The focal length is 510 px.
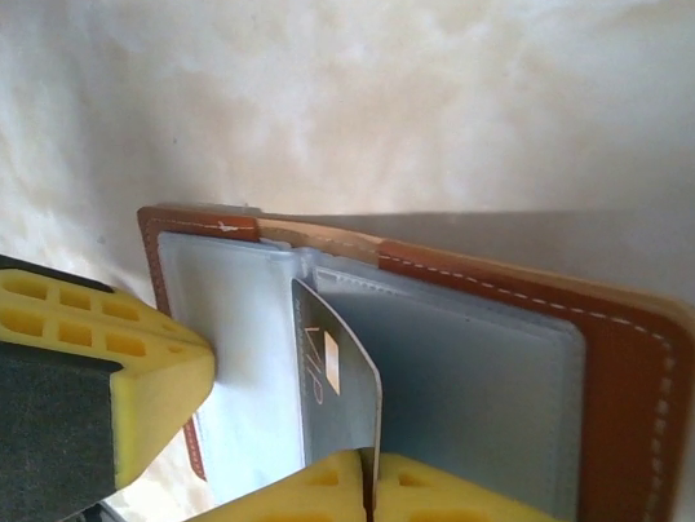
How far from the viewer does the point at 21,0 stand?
186 mm

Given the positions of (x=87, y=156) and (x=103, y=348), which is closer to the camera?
(x=103, y=348)

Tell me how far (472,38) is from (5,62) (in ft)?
0.67

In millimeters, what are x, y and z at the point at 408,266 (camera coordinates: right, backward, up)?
(12, -101, -1)

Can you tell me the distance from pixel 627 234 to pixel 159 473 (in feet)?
0.74

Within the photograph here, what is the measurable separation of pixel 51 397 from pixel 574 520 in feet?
0.36

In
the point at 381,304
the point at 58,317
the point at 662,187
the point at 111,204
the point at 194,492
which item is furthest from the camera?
the point at 194,492

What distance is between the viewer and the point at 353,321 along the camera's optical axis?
114 mm

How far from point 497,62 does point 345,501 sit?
0.07 meters

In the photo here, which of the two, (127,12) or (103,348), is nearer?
(103,348)

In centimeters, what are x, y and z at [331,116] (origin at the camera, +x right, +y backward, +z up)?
(-0.3, -10.9, 3.0)

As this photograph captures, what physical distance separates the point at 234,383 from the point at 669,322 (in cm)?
11.7

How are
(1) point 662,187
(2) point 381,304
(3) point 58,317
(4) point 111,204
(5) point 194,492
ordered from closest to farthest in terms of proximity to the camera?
(1) point 662,187, (2) point 381,304, (3) point 58,317, (4) point 111,204, (5) point 194,492

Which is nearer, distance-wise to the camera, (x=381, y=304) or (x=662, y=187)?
(x=662, y=187)

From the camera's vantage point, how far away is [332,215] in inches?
4.59

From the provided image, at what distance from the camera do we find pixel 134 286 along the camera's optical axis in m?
0.19

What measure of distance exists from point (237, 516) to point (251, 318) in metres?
0.07

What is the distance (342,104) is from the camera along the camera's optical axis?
0.349 ft

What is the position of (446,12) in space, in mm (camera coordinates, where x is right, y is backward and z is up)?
(17, -87, 42)

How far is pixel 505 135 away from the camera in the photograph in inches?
3.38

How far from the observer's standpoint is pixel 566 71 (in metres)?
0.08

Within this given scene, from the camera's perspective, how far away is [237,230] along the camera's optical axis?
135 millimetres

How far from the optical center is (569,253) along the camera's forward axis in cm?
8.4
